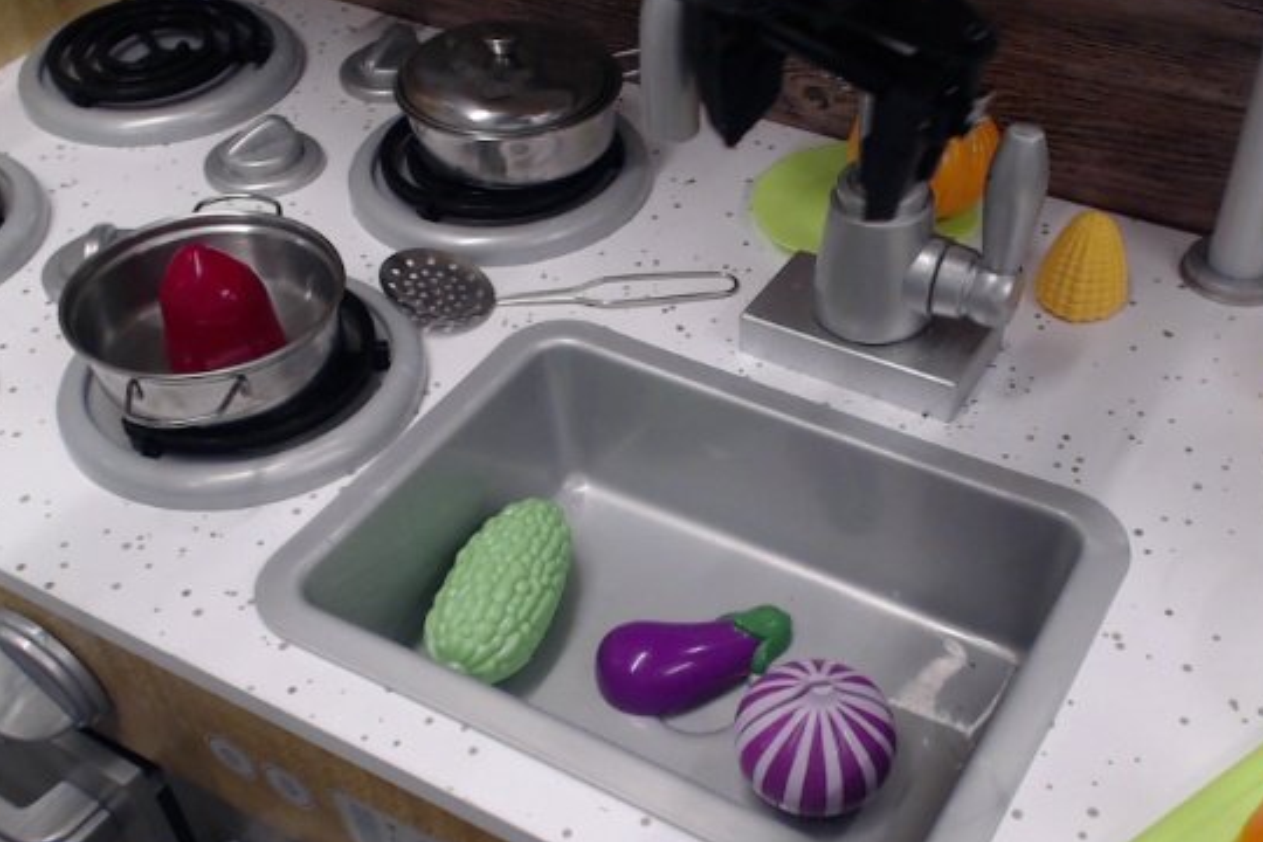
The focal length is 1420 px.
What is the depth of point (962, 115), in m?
0.367
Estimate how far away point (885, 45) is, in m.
0.380
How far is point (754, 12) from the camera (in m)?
0.392
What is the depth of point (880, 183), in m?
0.395
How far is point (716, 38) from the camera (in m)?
0.395
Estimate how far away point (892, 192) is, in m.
0.395
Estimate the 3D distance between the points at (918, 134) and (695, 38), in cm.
7.5
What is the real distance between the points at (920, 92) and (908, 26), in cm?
1.7
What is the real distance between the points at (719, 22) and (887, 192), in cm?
6.6
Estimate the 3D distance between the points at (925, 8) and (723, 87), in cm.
7.2
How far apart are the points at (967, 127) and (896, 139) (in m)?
0.019
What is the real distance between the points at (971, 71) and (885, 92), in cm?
2.4
